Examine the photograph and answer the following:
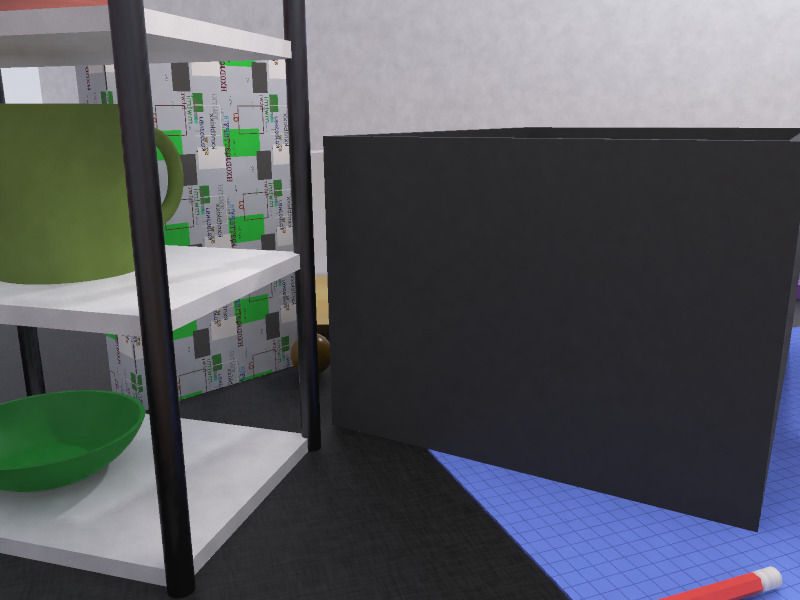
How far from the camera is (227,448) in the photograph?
0.499 meters

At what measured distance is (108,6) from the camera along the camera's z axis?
292mm

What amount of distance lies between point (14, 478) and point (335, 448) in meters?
0.207

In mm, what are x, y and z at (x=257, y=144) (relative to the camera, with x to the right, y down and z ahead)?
(-124, -135, 620)

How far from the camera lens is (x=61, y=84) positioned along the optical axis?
15.683 feet

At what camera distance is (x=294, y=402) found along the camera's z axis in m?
0.605

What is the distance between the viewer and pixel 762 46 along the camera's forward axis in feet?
9.678

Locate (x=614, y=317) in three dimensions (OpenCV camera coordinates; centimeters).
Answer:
(12.8, 1.0, 42.5)

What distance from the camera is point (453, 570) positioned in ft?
1.247

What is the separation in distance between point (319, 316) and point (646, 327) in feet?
1.626

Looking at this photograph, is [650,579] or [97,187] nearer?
[650,579]

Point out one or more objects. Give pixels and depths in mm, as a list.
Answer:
- bowl (63, 436): 504 mm

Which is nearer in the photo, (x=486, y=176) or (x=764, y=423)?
(x=764, y=423)

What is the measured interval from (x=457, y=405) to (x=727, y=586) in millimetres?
201

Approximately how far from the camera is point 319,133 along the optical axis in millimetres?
3981

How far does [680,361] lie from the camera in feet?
1.348

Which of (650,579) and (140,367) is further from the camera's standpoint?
(140,367)

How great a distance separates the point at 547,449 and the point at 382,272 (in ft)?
0.538
